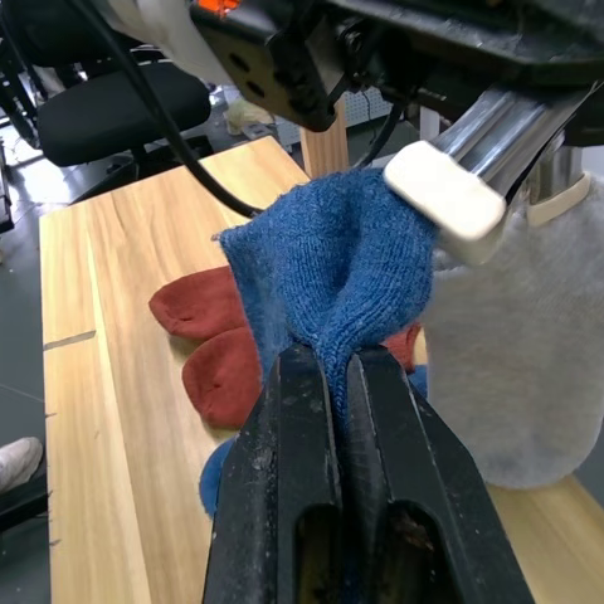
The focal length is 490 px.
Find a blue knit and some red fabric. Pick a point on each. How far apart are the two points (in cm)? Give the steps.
Blue knit: pixel (332, 264), depth ≈ 10.2 cm
Red fabric: pixel (196, 307), depth ≈ 41.1 cm
Offset across the image ≈ 8.5 cm
Depth offset = 41.1 − 10.2 = 30.9 cm
Distance = √(offset across the image² + depth offset²) = √(8.5² + 30.9²) = 32.0 cm
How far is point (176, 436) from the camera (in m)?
0.343
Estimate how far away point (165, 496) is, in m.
0.315
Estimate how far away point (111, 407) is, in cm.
36.9
